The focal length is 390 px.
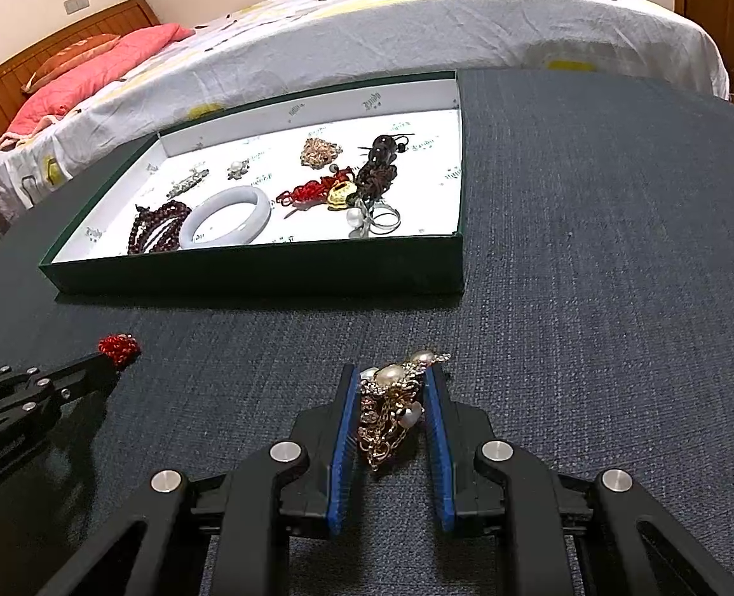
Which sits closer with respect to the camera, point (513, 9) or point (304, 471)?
point (304, 471)

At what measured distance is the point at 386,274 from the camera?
0.172 m

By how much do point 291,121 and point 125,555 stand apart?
1.172 feet

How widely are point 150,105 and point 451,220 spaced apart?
66.9 cm

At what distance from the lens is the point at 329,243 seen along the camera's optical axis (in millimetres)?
161

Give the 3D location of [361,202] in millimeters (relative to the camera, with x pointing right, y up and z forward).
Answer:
(-3, 57, 228)

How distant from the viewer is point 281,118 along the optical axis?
1.098 feet

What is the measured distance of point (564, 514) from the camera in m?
0.060

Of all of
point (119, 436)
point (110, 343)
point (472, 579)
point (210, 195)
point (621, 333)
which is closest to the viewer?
point (472, 579)

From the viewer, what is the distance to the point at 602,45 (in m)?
0.374

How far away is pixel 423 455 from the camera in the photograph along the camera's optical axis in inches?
5.19

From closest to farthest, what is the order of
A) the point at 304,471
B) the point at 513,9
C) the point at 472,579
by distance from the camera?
the point at 304,471, the point at 472,579, the point at 513,9

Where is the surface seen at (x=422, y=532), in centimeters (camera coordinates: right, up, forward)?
(1.7, -7.9, 11.4)

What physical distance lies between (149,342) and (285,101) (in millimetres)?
244

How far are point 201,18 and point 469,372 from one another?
237.6 cm

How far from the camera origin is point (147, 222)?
279 millimetres

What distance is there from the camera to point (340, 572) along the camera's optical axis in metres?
0.109

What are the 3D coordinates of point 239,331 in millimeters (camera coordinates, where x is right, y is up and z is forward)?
(-65, -17, 191)

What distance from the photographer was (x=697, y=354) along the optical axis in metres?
0.122

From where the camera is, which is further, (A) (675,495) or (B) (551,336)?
(B) (551,336)

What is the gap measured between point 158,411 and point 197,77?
0.597 meters

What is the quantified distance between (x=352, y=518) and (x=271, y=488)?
0.227ft

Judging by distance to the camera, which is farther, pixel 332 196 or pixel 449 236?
pixel 332 196
